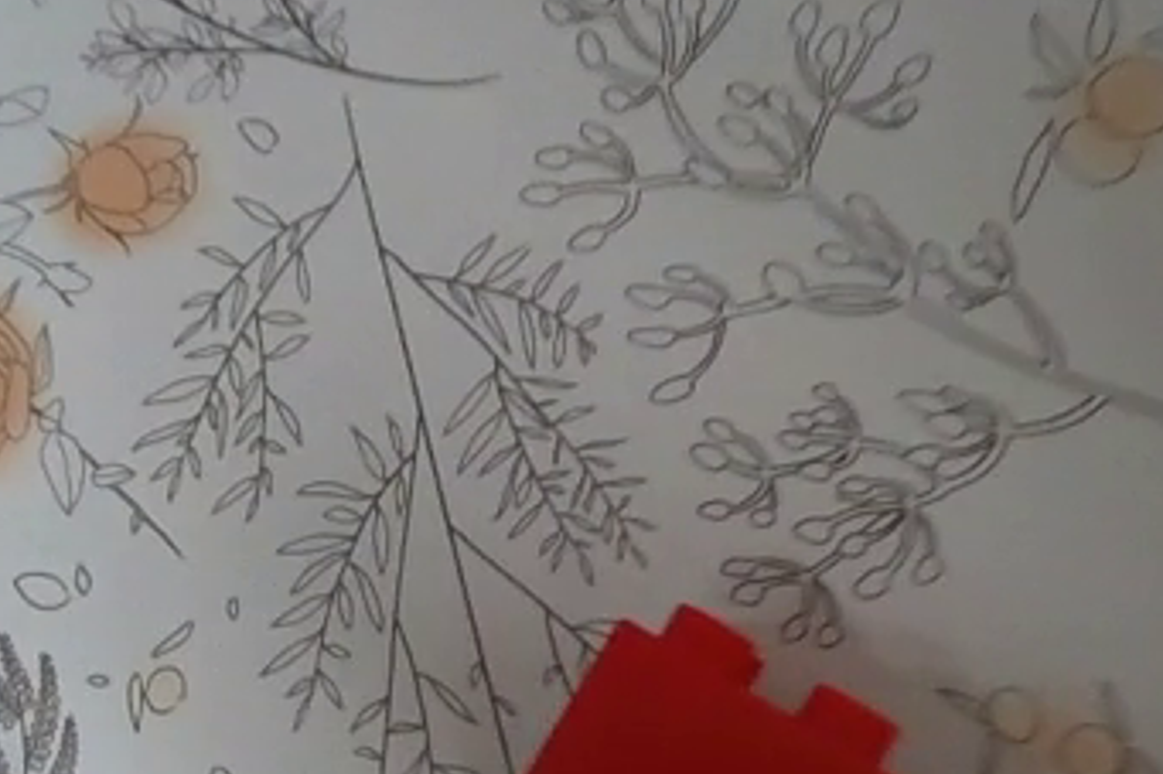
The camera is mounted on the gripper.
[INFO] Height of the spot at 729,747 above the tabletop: 3 cm
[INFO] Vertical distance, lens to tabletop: 16 cm
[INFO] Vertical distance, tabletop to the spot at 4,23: 0 cm
